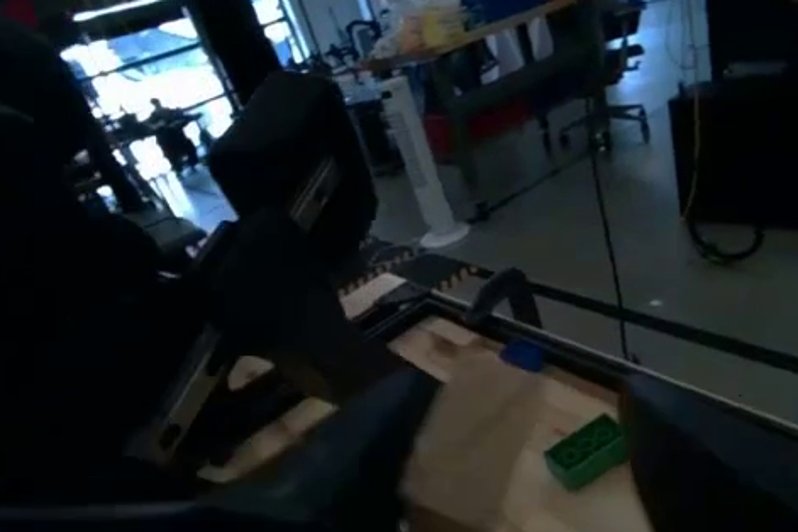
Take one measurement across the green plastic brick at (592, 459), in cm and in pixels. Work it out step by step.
Real size ≈ 3.8 cm
Edges: (575, 432), (602, 475)
Size in pixels = √((602 - 575)² + (475 - 432)²) = 51 px
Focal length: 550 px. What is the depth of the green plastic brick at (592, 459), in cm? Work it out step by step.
Depth = focal length × real size / size in pixels = 550 × 3.8 / 51 = 41.0 cm
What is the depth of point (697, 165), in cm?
233.9
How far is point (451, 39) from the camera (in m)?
2.764
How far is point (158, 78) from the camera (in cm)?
350.6
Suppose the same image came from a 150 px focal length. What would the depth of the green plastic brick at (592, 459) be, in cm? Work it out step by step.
Depth = focal length × real size / size in pixels = 150 × 3.8 / 51 = 11.2 cm
